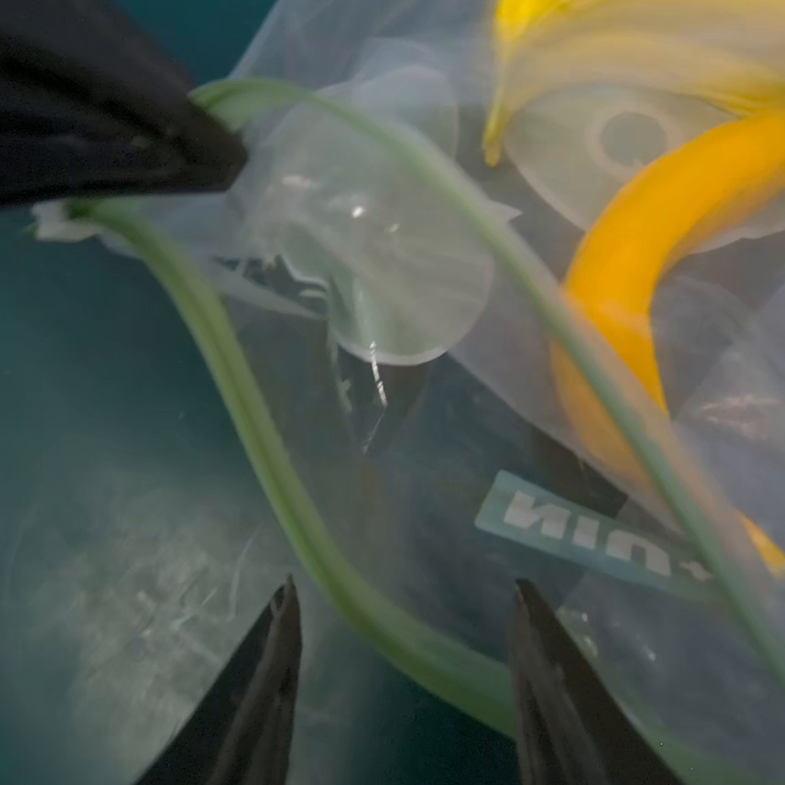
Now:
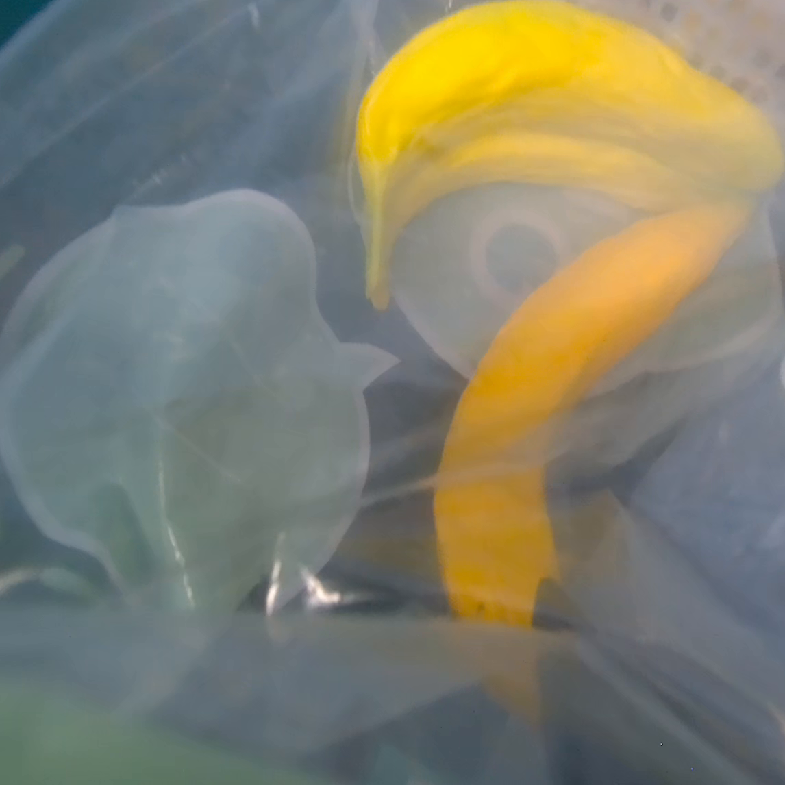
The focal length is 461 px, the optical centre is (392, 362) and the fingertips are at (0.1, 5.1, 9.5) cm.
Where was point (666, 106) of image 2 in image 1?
[777, 1]
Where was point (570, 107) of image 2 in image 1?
[684, 3]
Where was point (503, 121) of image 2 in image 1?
[622, 15]
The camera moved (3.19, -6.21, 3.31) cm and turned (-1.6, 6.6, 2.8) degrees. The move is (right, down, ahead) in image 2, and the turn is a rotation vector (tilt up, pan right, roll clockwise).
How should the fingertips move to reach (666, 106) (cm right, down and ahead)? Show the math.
In image 1: (777, 1)
Lens distortion: small, but non-square pixels can throw off triangulation
Depth by eye ~ 16.9 cm
Right of the camera ~ 10.1 cm
Down from the camera ~ -8.7 cm
From the fingertips = (right, down, depth) - fingertips = (10.1, -8.7, 16.9) - (0.1, 5.1, 9.5) = (10.0, -13.8, 7.4) cm
Between the fingers? no
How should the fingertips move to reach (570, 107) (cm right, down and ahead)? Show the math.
In image 1: (684, 3)
Lens distortion: small, but non-square pixels can throw off triangulation
Depth by eye ~ 16.9 cm
Right of the camera ~ 6.5 cm
Down from the camera ~ -8.7 cm
From the fingertips = (right, down, depth) - fingertips = (6.5, -8.7, 16.9) - (0.1, 5.1, 9.5) = (6.4, -13.8, 7.4) cm
Between the fingers? no
